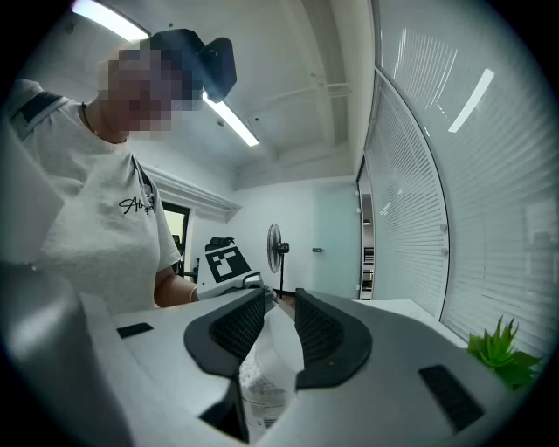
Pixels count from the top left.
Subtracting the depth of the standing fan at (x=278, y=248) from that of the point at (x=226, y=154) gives 1.00 meters.
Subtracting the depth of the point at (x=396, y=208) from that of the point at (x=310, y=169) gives 1.89 meters.
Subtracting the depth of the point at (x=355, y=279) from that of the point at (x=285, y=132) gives 0.39 meters.
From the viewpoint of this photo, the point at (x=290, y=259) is 2.58 meters away.
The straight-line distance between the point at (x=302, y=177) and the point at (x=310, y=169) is 0.24 meters.
